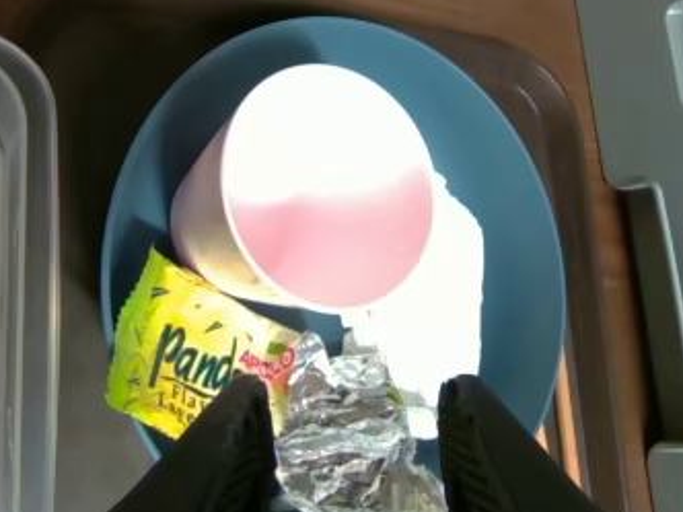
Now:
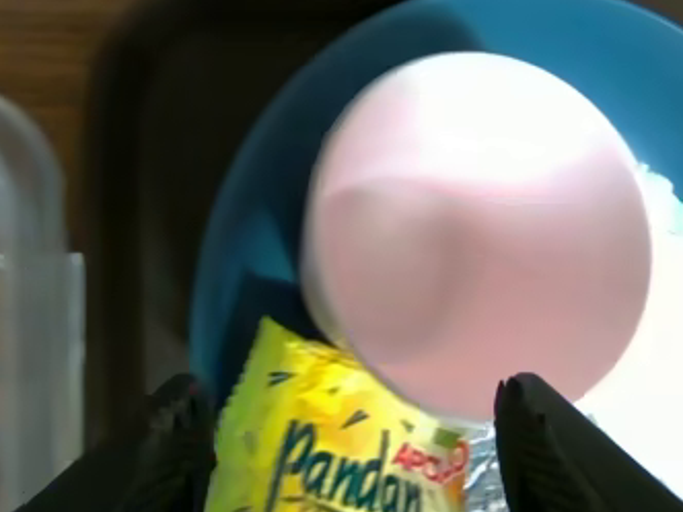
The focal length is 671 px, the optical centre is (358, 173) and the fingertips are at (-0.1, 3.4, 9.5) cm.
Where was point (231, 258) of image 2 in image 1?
[126, 204]
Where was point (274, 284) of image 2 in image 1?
[150, 224]
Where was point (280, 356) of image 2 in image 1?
[160, 277]
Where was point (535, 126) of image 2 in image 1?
[369, 126]
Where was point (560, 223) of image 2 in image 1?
[377, 193]
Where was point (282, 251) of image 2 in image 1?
[160, 201]
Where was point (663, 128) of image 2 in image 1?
[444, 142]
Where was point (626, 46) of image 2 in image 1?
[426, 80]
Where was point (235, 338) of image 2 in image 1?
[125, 260]
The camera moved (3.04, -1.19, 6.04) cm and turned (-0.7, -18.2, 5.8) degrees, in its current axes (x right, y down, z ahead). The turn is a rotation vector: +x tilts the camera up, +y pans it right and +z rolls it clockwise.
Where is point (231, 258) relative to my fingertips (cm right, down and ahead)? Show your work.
Same point in image 1: (126, 204)
Lens distortion: small
Without the rotation = (126, 204) rotated by (0.7, 18.2, -5.8) degrees = (351, 206)
Parallax in x = 351 - 231 = 120 px
Pixels from centre = 351 - 358 = -7 px
Depth = (focal length · move right - pixels from centre · move ahead) / parallax = (671 · 3.04 - (-7) · 6.04) / 120 = (2039.84 - (-42.28)) / 120 = 2082.12 / 120 = 17.4 cm
Right of the camera = (x - centre x) · depth / focal length = (231 - 358) · 17.4 / 671 = -3.3 cm
Down from the camera = (y - centre y) · depth / focal length = (258 - 173) · 17.4 / 671 = 2.2 cm
From the fingertips = (right, down, depth) - fingertips = (-3.3, 2.2, 17.4) - (-0.1, 3.4, 9.5) = (-3.2, -1.2, 7.9) cm
Between the fingers? no
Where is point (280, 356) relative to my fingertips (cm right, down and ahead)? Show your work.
Same point in image 1: (160, 277)
Lens distortion: small
Without the rotation = (160, 277) rotated by (0.7, 18.2, -5.8) degrees = (389, 273)
Parallax in x = 389 - 280 = 109 px
Pixels from centre = 389 - 358 = 31 px
Depth = (focal length · move right - pixels from centre · move ahead) / parallax = (671 · 3.04 - 31 · 6.04) / 109 = (2039.84 - 187.24) / 109 = 1852.6 / 109 = 17.0 cm
Right of the camera = (x - centre x) · depth / focal length = (280 - 358) · 17.0 / 671 = -2.0 cm
Down from the camera = (y - centre y) · depth / focal length = (356 - 173) · 17.0 / 671 = 4.6 cm
From the fingertips = (right, down, depth) - fingertips = (-2.0, 4.6, 17.0) - (-0.1, 3.4, 9.5) = (-1.9, 1.2, 7.5) cm
Between the fingers? no
